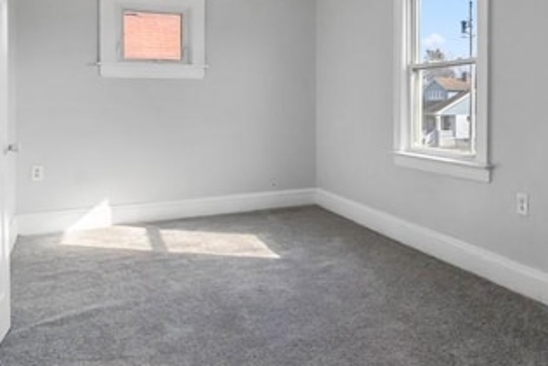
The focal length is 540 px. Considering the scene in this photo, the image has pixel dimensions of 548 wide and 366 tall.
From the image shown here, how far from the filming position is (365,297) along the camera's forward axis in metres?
3.08

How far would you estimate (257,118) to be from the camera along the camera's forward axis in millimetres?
5471

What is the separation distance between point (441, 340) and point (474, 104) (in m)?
1.60

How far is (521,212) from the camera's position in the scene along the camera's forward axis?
9.65ft

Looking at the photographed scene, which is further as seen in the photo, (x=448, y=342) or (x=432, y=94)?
(x=432, y=94)

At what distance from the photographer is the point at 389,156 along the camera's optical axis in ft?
14.1

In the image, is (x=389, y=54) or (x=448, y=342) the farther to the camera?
(x=389, y=54)

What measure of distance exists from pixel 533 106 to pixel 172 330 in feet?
7.24

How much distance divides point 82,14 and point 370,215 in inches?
117

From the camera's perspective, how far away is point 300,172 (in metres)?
5.66

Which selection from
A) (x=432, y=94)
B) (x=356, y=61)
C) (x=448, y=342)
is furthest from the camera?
(x=356, y=61)

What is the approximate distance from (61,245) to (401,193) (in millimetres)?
2595

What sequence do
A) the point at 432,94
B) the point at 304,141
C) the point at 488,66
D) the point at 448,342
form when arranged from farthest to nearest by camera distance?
the point at 304,141 → the point at 432,94 → the point at 488,66 → the point at 448,342

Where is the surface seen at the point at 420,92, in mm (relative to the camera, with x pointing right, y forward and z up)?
(1124, 3985, 691)

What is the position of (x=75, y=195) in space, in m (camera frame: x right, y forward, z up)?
(-1.61, 5.02, -0.07)

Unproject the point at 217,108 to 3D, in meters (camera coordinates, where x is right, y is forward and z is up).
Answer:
(-0.51, 5.33, 0.73)

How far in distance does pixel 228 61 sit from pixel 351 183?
1663 millimetres

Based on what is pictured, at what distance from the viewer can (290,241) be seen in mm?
4323

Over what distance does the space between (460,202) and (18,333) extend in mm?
2524

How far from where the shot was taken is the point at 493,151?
3128 mm

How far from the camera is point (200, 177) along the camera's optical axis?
17.6ft

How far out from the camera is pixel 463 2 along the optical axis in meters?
3.39
